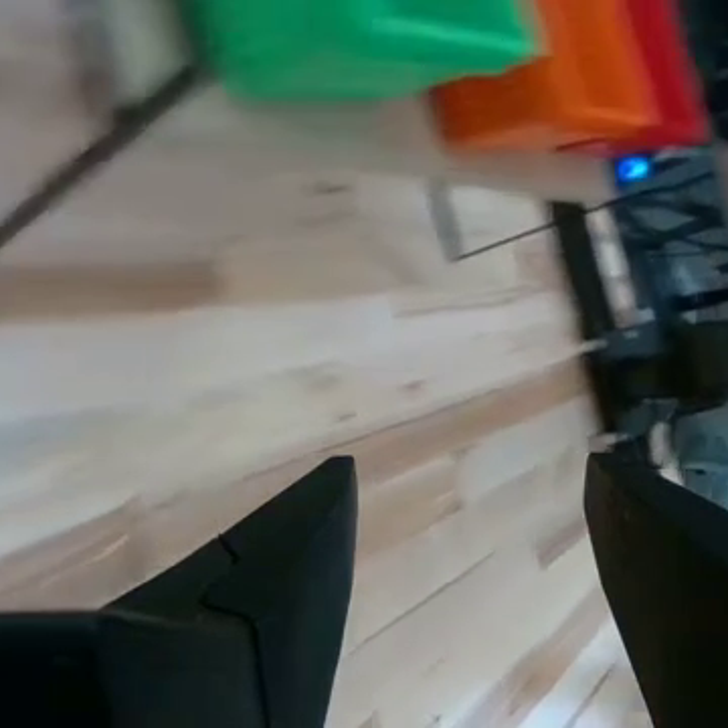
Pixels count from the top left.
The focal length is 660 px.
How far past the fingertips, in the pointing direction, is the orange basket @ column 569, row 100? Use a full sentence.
Along the tool axis, the orange basket @ column 569, row 100 sits beyond the tool tip by 219 mm.
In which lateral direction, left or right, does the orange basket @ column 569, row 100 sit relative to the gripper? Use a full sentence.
Relative to my fingers, the orange basket @ column 569, row 100 is on my right.
